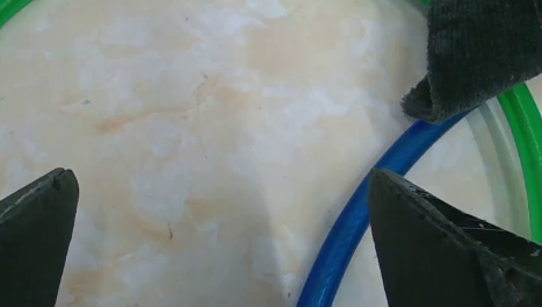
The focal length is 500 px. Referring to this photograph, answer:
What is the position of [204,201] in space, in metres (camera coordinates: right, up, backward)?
(-0.028, -0.020, -0.212)

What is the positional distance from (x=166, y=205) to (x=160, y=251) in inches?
0.77

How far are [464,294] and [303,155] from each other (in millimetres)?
133

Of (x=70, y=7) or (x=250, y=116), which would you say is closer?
(x=250, y=116)

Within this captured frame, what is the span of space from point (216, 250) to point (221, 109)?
0.066m

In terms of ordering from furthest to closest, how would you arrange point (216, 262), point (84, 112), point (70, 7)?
point (70, 7)
point (84, 112)
point (216, 262)

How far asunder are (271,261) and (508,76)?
11.7 cm

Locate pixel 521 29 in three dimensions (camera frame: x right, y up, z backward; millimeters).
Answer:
(94, 47, -196)

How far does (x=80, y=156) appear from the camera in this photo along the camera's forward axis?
217mm

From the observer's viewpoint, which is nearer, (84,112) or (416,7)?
(84,112)

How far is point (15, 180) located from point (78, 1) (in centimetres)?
10.5

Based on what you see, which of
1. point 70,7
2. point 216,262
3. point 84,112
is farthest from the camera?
point 70,7

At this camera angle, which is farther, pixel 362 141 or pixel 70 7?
pixel 70 7

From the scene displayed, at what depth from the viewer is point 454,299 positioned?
9.8 cm

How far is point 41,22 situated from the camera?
0.250 m

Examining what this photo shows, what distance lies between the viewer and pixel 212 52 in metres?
0.246

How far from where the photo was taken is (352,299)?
0.650ft

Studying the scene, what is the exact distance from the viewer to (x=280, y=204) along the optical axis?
0.213 metres

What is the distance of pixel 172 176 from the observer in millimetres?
216

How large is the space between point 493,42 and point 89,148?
173 mm

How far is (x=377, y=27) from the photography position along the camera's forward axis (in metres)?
0.257

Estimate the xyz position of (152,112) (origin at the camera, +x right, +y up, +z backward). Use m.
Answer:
(-0.056, 0.019, -0.229)

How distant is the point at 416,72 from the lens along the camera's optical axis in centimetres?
24.6
